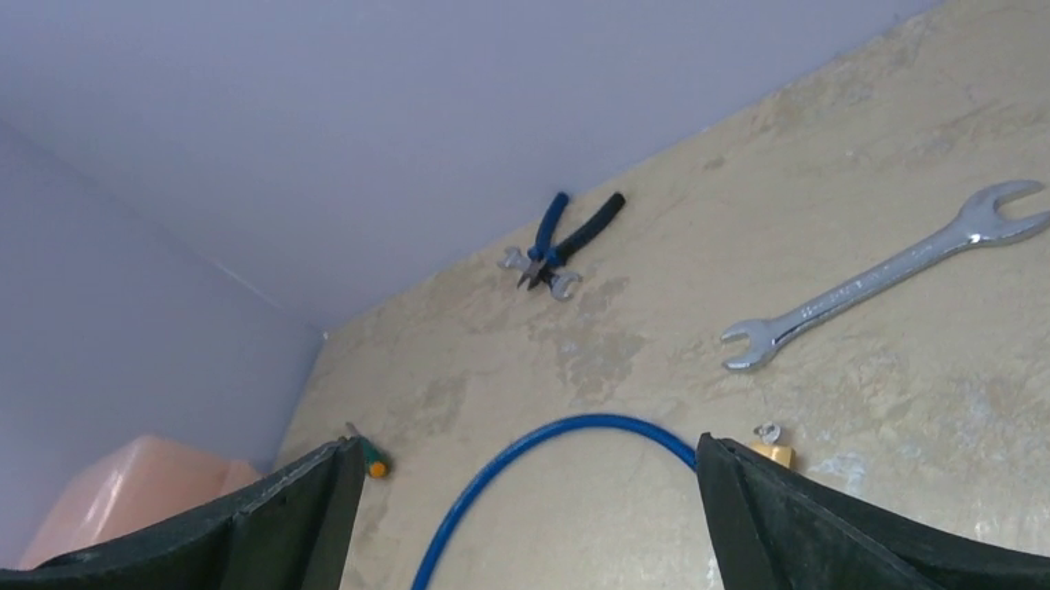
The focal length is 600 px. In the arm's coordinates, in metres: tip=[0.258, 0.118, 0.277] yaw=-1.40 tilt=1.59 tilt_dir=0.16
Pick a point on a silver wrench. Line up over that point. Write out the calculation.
Silver wrench: at (980, 227)
Spot straight below the gripper: below the picture
Offset right in the picture ~ 0.163 m
Offset up in the picture ~ 0.235 m
Picture right, in the arm's axes = (cos(yaw), sin(yaw)) = (cos(-1.40), sin(-1.40)) = (0.170, -0.985)
Picture up, in the arm's axes = (-sin(yaw), cos(yaw)) = (0.985, 0.170)
Move = offset right * picture right + offset up * picture up = 0.163 * (0.170, -0.985) + 0.235 * (0.985, 0.170) = (0.259, -0.121) m
Goal = tip + move = (0.258, 0.118) + (0.259, -0.121) = (0.517, -0.003) m
Distance to move = sqrt(0.259**2 + (-0.121)**2) = 0.286 m
Lined up to begin with (within 0.02 m)? 0.286 >= 0.02, so no
